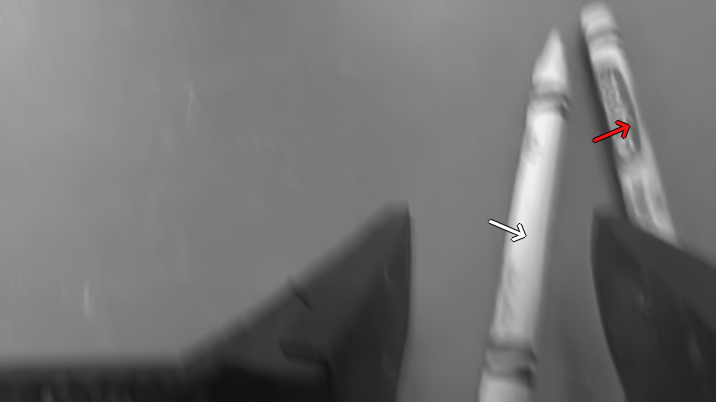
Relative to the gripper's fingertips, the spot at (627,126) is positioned 3.0 cm to the right, 1.0 cm up and 3.3 cm forward.
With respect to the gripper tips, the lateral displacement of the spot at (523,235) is 0.5 cm to the right.
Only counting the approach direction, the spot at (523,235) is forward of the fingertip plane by 1.2 cm.
